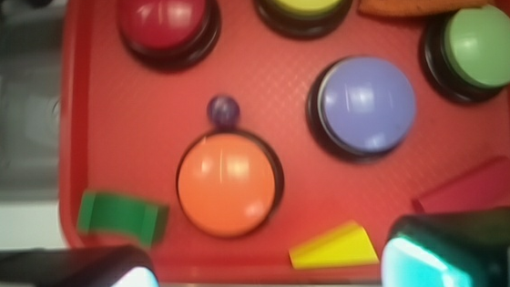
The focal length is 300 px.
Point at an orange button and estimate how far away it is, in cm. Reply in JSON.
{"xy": [226, 183], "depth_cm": 21.6}
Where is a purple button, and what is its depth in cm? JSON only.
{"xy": [365, 104], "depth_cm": 22.1}
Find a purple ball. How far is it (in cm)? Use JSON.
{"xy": [223, 111], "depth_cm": 22.8}
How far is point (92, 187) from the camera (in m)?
0.24
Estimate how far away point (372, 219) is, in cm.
24.9
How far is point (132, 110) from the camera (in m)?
0.25
